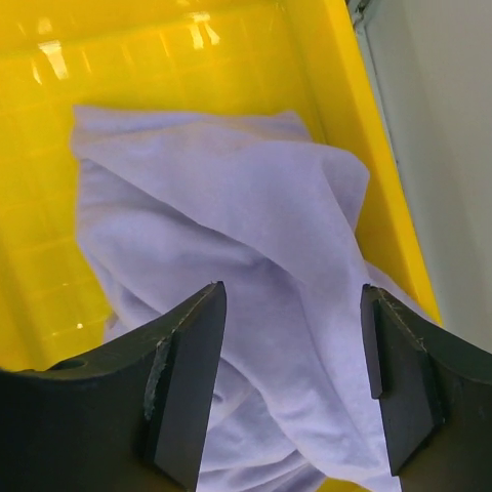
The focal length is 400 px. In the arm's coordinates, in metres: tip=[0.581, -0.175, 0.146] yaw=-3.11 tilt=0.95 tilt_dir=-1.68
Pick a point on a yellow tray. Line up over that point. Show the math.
Yellow tray: at (223, 56)
Going straight down, the gripper lands at: (276, 287)
Offset right in the picture: about -0.028 m
Offset up in the picture: about 0.149 m
Picture right, in the arm's axes = (cos(yaw), sin(yaw)) = (cos(-3.11), sin(-3.11)) = (-1.000, -0.032)
Picture up, in the arm's axes = (-sin(yaw), cos(yaw)) = (0.032, -1.000)
Move = offset right * picture right + offset up * picture up = -0.028 * (-1.000, -0.032) + 0.149 * (0.032, -1.000) = (0.033, -0.148) m
Goal = tip + move = (0.581, -0.175) + (0.033, -0.148) = (0.614, -0.323) m
Distance to move = sqrt(0.033^2 + (-0.148)^2) = 0.152 m
Lined up before moving (within 0.02 m)? 0.152 >= 0.02, so no
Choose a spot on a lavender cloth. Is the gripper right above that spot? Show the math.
Lavender cloth: at (194, 200)
Going straight down, the gripper lands at: (276, 287)
Offset right in the picture: about -0.040 m
Offset up in the picture: about 0.041 m
Picture right, in the arm's axes = (cos(yaw), sin(yaw)) = (cos(-3.11), sin(-3.11)) = (-1.000, -0.032)
Picture up, in the arm's axes = (-sin(yaw), cos(yaw)) = (0.032, -1.000)
Move = offset right * picture right + offset up * picture up = -0.040 * (-1.000, -0.032) + 0.041 * (0.032, -1.000) = (0.041, -0.040) m
Goal = tip + move = (0.581, -0.175) + (0.041, -0.040) = (0.622, -0.215) m
Distance to move = sqrt(0.041^2 + (-0.040)^2) = 0.057 m
Lined up (within 0.02 m)? 0.057 >= 0.02, so no
